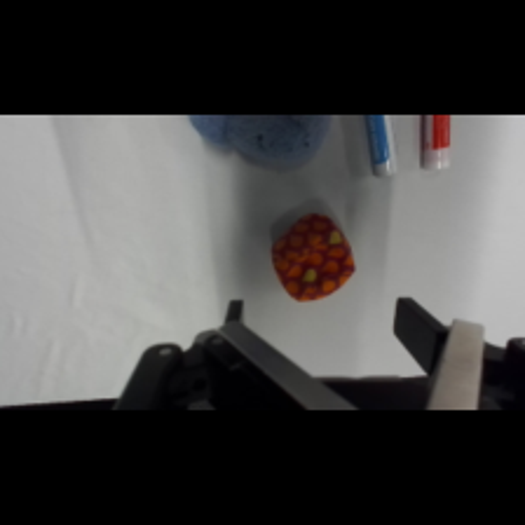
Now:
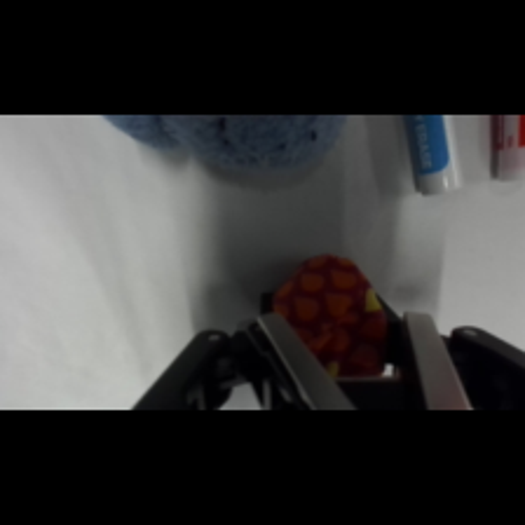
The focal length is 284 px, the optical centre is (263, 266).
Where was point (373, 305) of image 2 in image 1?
[336, 240]
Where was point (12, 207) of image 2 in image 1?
[124, 178]
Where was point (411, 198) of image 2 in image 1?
[369, 178]
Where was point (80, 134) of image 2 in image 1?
[168, 134]
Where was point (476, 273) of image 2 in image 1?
[411, 228]
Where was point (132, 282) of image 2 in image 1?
[193, 228]
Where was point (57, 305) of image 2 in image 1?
[146, 242]
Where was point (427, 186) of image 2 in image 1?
[379, 171]
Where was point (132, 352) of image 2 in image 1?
[190, 274]
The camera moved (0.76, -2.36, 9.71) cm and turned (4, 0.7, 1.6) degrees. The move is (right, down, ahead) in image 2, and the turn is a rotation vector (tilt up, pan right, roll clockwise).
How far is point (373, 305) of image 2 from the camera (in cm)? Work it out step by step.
Match in image 1: (336, 240)
Lens distortion: small
Without the rotation = (336, 240) rotated by (-4, -0.7, -1.6) degrees = (332, 258)
Disparity in y = 258 - 305 = -47 px
Pixels from centre = 258 - 266 = -8 px
Depth = (focal length × move down - pixels from centre × move ahead) / disparity = (284 × (-2.36) - (-8) × 9.71) / (-47) = (-670.24 - (-77.68)) / (-47) = -592.56 / (-47) = 12.6 cm
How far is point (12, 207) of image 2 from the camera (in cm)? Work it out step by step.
Match in image 1: (124, 178)
Lens distortion: small
Without the rotation = (124, 178) rotated by (-4, -0.7, -1.6) degrees = (120, 203)
Disparity in x = 120 - 12 = 108 px
Pixels from centre = 120 - 263 = -143 px
Depth = (focal length × move right - pixels from centre × move ahead) / disparity = (284 × 0.76 - (-143) × 9.71) / 108 = (215.84 - (-1388.53)) / 108 = 1604.37 / 108 = 14.9 cm
